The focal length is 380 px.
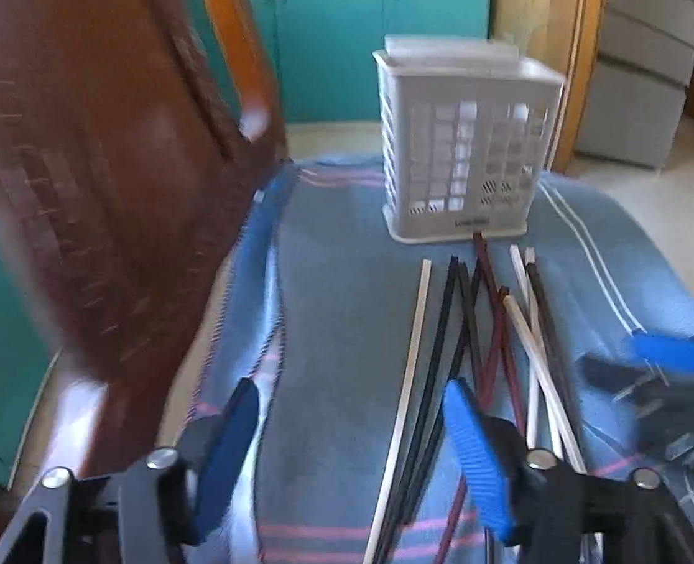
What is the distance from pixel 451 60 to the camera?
28.7cm

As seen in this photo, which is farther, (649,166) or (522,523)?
(649,166)

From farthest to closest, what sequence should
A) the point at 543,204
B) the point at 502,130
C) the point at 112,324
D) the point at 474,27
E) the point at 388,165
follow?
the point at 474,27, the point at 543,204, the point at 388,165, the point at 502,130, the point at 112,324

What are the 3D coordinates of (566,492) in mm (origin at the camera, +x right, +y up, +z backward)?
(46, -44, -61)

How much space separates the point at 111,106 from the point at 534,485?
0.204 m

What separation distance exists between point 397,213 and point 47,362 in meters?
0.863

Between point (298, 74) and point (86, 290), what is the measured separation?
5.039ft

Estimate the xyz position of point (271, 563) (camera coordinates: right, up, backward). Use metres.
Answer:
(-0.040, -0.148, -0.158)

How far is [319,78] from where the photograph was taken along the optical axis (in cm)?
141.6

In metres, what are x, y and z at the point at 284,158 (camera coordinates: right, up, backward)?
(-0.064, 0.125, -0.371)

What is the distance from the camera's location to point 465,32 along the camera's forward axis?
49.51 inches

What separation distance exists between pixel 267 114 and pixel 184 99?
0.152 meters

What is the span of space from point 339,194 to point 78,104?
0.986ft

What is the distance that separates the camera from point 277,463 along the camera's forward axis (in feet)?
0.669

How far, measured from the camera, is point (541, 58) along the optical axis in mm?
941

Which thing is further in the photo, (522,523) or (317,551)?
(317,551)

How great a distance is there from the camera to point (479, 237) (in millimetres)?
343

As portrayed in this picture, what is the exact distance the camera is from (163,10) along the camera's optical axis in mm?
162

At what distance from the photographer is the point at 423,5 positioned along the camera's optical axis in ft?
3.879

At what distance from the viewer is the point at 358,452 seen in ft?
0.692

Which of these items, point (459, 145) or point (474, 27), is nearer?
point (459, 145)

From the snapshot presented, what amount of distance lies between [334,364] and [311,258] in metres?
0.106

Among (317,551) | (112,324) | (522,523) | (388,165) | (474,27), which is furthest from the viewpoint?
(474,27)
